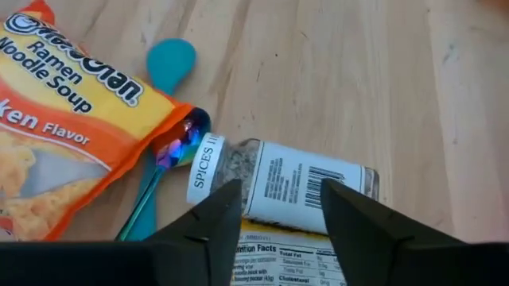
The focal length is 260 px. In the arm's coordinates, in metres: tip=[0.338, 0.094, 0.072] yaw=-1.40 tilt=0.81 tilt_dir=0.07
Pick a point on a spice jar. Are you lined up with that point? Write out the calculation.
Spice jar: pixel (278, 184)
Where the gripper would land, going straight down: (270, 202)
Error right in the picture ≈ 0.005 m
Error up in the picture ≈ 0.009 m
Picture right, in the arm's axes = (cos(yaw), sin(yaw)) = (cos(-1.40), sin(-1.40)) = (0.170, -0.985)
Picture up, in the arm's axes = (-sin(yaw), cos(yaw)) = (0.985, 0.170)
Move = error right × picture right + error up × picture up = 0.005 × (0.170, -0.985) + 0.009 × (0.985, 0.170) = (0.010, -0.003) m
New position = tip + move = (0.338, 0.094) + (0.010, -0.003) = (0.348, 0.091) m
Distance to move = √(0.010² + (-0.003)²) = 0.010 m
Lined up (within 0.02 m)? 0.010 < 0.02, so yes
